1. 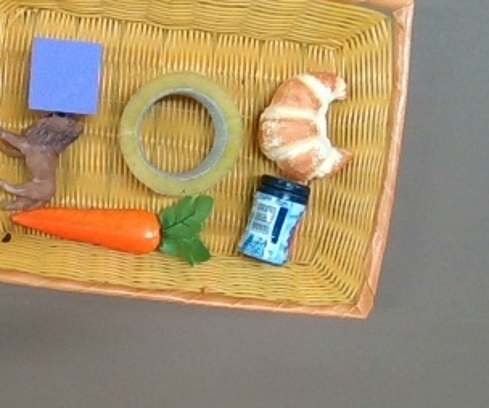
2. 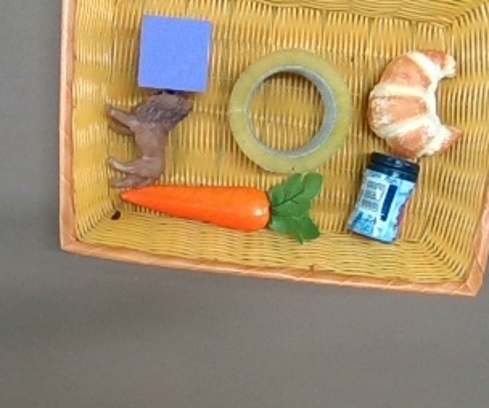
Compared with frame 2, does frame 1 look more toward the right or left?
right
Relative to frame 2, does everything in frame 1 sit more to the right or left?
left
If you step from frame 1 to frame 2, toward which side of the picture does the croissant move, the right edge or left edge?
right edge
